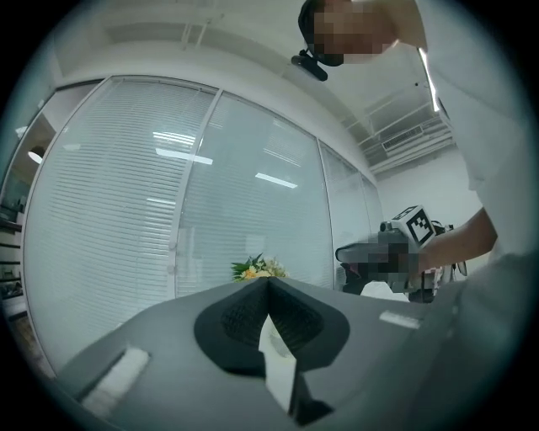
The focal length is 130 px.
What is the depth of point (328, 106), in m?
1.76
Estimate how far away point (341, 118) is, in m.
1.92
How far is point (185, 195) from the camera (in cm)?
52.4
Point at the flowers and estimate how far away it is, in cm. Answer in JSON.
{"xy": [258, 268], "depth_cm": 48.1}
